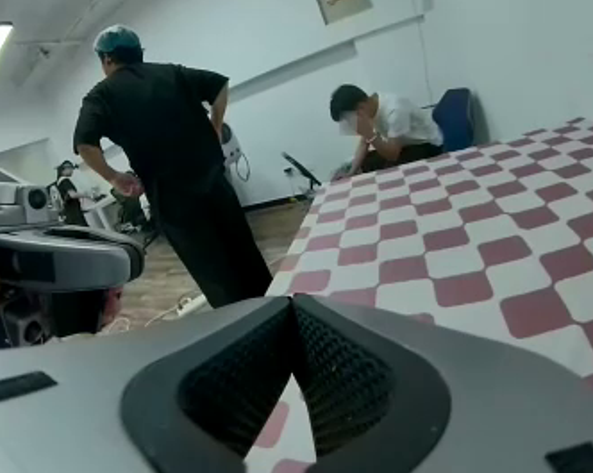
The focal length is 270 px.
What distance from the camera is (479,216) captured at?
0.501m

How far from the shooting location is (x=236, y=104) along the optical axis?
2502 mm

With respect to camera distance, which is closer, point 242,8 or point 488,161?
point 488,161

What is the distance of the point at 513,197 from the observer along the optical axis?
1.612ft

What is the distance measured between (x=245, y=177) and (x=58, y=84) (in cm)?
354.7

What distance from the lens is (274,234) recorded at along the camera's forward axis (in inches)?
103.50

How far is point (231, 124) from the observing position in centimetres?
265.7

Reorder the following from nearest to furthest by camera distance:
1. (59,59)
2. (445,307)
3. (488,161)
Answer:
(445,307) → (488,161) → (59,59)

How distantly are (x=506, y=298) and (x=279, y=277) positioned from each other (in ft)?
1.378

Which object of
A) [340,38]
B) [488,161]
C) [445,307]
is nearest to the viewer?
[445,307]

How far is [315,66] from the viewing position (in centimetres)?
207.8

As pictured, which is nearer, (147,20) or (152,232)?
(147,20)

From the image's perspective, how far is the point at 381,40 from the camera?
1761 mm

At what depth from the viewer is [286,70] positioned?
2158 mm

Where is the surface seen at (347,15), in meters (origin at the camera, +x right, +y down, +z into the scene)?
(0.435, -1.786, 1.699)

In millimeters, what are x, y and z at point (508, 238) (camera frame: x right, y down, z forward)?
(375, 23, 419)

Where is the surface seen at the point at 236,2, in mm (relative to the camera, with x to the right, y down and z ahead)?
(-572, -2101, 1828)

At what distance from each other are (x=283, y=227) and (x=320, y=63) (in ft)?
5.290

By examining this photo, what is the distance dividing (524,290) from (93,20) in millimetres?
4204

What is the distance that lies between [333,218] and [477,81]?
1.549 m

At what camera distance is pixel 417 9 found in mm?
1528

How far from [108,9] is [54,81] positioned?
1.888 metres
